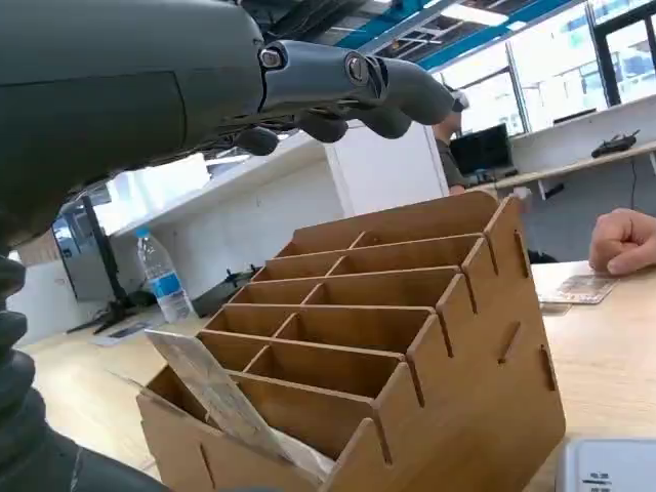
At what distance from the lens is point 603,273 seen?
48.1cm

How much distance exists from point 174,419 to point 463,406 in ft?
0.474

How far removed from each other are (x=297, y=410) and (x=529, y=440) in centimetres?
12.6

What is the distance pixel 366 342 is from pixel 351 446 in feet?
0.252

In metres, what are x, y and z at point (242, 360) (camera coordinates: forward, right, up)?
(0.279, -0.054, -0.072)

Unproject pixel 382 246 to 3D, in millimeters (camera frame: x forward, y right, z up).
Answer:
(269, 33, 0)

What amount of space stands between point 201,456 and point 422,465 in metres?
0.110

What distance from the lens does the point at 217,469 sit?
0.209 meters

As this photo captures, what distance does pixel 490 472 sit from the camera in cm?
20.6

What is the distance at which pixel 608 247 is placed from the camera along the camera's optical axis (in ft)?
1.523

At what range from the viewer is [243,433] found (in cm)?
18.3

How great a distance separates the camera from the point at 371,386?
199 millimetres

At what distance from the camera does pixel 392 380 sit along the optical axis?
0.559ft

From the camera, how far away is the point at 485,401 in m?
0.205

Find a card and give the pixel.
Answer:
(219, 394)
